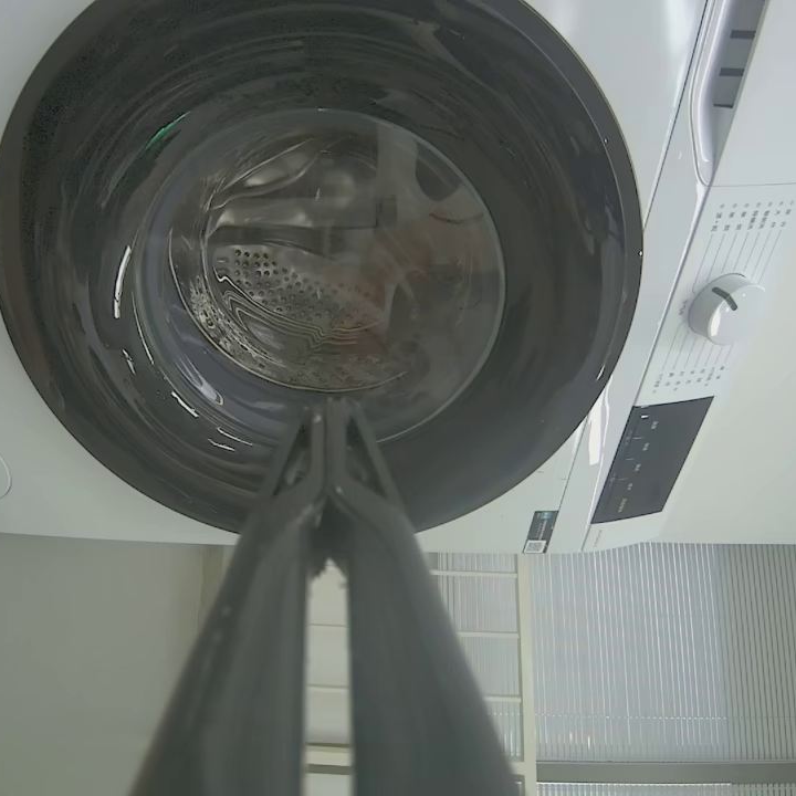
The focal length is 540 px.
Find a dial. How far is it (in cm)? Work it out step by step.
Position in the image: (725, 307)
Opposite edges: (707, 339), (745, 278)
Size in pixels = sqrt((745 - 707)^2 + (339 - 278)^2) = 72 px
True size: about 5.6 cm
Distance from the camera = focal length * true size / size in pixels = 540 * 5.6 / 72 = 42.0 cm
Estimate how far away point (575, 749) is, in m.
1.928
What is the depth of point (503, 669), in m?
1.977
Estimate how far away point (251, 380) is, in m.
0.565
